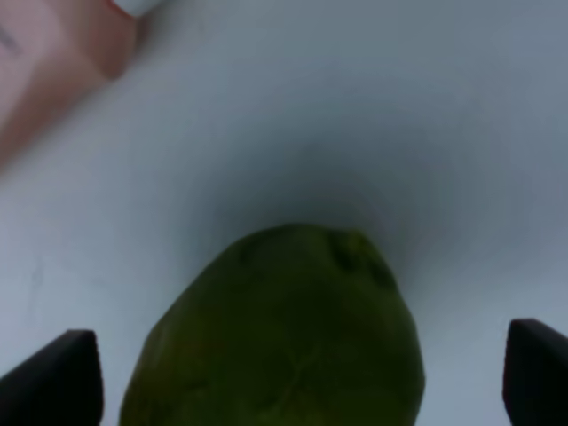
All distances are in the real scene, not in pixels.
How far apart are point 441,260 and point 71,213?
11.5 centimetres

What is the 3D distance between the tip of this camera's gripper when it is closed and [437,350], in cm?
7.0

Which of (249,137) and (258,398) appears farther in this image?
(249,137)

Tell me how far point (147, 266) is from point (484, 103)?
0.113m

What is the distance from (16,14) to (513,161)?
0.452 ft

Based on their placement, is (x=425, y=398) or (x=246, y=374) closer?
(x=246, y=374)

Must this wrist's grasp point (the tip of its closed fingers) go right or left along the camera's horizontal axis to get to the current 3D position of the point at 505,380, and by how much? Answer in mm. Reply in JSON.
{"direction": "right", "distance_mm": 45}

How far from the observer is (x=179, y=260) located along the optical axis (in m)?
0.169

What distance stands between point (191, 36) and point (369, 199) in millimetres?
70

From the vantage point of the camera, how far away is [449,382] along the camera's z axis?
0.573 ft

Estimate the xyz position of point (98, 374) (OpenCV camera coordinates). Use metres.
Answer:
(-0.041, 0.035, 0.120)

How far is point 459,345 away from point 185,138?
108mm

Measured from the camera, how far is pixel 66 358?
103 mm

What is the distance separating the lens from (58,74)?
13.5 cm

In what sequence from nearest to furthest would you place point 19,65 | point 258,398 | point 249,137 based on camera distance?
point 258,398
point 19,65
point 249,137

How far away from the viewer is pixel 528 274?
165 mm

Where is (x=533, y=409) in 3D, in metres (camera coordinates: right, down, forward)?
(0.050, 0.038, 0.107)

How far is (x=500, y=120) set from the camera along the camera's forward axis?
6.12 inches

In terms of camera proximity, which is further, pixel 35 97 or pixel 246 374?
pixel 35 97

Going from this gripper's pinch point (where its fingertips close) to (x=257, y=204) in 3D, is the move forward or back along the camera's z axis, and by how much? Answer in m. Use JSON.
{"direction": "forward", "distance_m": 0.045}

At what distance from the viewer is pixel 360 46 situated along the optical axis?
15.3cm

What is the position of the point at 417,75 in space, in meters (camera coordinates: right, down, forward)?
(0.039, -0.040, 0.154)

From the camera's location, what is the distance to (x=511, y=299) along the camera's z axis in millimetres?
167

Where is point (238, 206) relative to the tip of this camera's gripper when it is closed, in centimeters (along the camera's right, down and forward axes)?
(-1.8, -3.4, 4.5)

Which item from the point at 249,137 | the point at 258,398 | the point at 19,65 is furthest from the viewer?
the point at 249,137

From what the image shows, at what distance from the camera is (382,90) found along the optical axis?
0.155 meters

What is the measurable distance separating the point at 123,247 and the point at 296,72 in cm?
7.6
